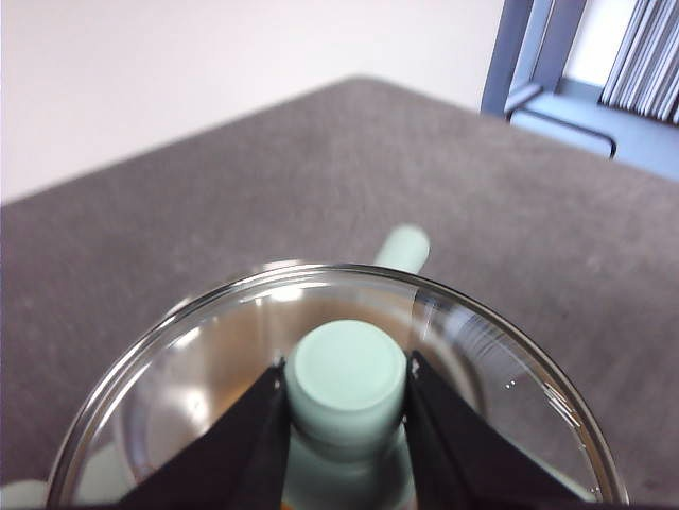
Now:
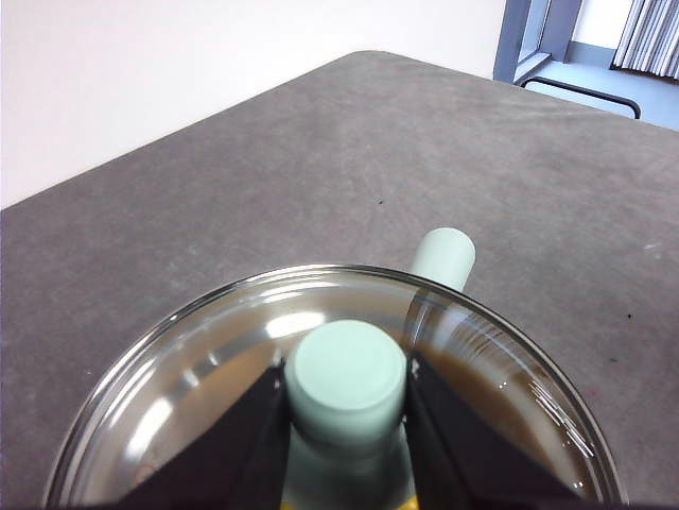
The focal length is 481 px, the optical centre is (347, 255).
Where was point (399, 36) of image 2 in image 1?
[392, 64]
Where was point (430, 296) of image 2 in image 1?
moved
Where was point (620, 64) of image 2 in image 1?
[607, 101]
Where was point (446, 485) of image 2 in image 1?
on the gripper
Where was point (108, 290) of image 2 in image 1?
[121, 268]
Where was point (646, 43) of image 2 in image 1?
[632, 83]
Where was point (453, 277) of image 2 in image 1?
[408, 262]
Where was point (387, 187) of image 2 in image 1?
[370, 197]
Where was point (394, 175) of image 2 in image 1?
[376, 187]
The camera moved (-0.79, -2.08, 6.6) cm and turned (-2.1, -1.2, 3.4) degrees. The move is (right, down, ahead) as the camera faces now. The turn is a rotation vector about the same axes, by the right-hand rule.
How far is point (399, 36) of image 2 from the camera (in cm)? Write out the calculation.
Match in image 1: (392, 64)
Lens distortion: small
Without the rotation = (392, 64) rotated by (2.1, 1.2, -3.4) degrees = (391, 40)
Shift in x = 391 − 399 = -8 px, too small to triangulate
Depth by eye ≈ 92.1 cm
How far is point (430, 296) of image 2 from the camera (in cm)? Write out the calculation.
Match in image 1: it moved, so can't triangulate
Depth by eye ≈ 19.4 cm
